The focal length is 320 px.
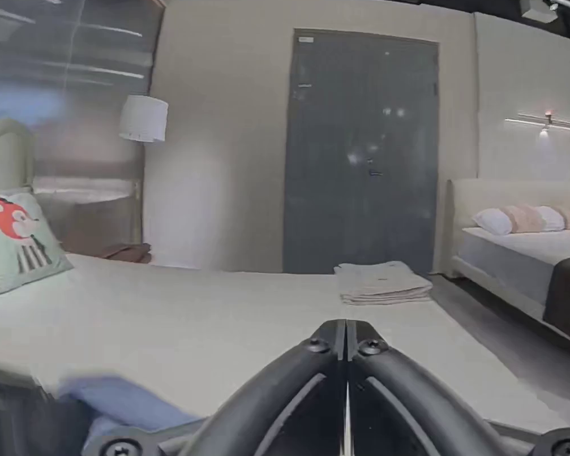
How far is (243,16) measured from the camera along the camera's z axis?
2675mm

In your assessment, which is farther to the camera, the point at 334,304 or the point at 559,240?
the point at 559,240

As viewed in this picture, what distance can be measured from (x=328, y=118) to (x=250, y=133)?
71.7cm

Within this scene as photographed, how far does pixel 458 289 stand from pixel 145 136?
2.771 m

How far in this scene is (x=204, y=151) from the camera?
9.422ft

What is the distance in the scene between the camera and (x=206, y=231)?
116.88 inches

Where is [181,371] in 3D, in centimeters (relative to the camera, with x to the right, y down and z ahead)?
(-22.6, 30.3, 63.0)

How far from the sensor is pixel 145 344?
0.728 meters

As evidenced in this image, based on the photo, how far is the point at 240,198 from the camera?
9.551ft

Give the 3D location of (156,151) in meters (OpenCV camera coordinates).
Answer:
(-1.249, -0.678, 2.901)

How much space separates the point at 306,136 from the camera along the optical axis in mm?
2796

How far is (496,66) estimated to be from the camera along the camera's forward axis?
2.502 m

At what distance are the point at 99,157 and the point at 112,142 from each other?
0.208m

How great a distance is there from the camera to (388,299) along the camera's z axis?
0.993m

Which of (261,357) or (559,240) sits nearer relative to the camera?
(261,357)

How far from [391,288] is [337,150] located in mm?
1998

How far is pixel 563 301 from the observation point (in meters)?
1.181

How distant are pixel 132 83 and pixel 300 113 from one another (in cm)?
157.6

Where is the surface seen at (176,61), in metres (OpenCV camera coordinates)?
(-1.126, -1.551, 2.783)

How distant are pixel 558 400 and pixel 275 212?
2506 mm

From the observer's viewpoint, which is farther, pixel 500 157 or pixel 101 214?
pixel 500 157

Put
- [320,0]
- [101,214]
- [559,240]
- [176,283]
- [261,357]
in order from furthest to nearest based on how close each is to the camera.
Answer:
1. [320,0]
2. [101,214]
3. [559,240]
4. [176,283]
5. [261,357]

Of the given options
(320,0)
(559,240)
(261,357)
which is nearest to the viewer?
(261,357)
